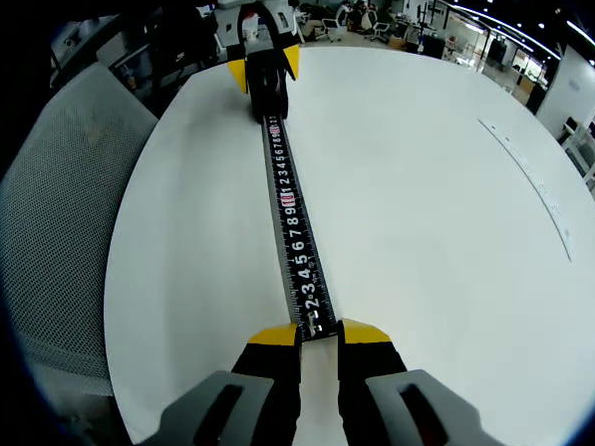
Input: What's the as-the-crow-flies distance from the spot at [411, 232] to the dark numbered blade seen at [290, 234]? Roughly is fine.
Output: 10 cm.
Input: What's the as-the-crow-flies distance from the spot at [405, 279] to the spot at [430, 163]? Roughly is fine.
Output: 14 cm.
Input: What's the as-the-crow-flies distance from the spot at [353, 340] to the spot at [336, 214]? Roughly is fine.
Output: 10 cm.
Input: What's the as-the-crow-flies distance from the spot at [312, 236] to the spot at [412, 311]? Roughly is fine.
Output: 9 cm.
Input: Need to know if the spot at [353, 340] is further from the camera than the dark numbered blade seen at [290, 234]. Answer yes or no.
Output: No.
